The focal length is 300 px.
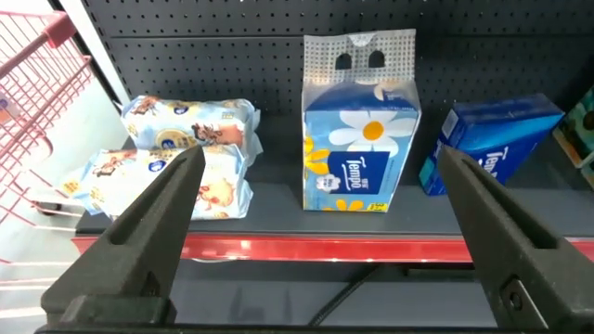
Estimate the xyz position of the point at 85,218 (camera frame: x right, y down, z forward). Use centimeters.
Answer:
(-33.9, 8.2, 48.8)

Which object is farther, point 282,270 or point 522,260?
point 282,270

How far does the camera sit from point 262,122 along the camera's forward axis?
63.0 cm

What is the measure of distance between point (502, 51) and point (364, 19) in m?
0.260

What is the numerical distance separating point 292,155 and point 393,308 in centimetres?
48.2

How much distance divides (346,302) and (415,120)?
57.1 centimetres

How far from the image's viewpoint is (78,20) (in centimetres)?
52.1

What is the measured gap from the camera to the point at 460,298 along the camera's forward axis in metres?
0.767

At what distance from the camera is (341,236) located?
46.5 cm

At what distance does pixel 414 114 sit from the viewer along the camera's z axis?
1.135ft

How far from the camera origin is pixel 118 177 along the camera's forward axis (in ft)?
1.332

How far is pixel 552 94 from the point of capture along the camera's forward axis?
0.596 m

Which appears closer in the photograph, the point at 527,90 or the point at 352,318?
the point at 527,90

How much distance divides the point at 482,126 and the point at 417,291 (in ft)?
1.738

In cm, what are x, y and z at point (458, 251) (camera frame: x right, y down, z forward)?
(25.3, 13.1, 47.2)

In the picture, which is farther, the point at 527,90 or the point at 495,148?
the point at 527,90

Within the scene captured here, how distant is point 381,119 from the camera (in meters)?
0.350

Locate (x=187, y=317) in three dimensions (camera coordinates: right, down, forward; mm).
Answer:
(-273, 376, 759)

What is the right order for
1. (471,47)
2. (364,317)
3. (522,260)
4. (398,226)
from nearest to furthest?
(522,260)
(398,226)
(471,47)
(364,317)

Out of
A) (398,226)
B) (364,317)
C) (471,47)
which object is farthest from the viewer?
(364,317)

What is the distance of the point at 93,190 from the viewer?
1.338 feet

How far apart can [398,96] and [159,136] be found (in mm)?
386

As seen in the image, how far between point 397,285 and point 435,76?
523 millimetres
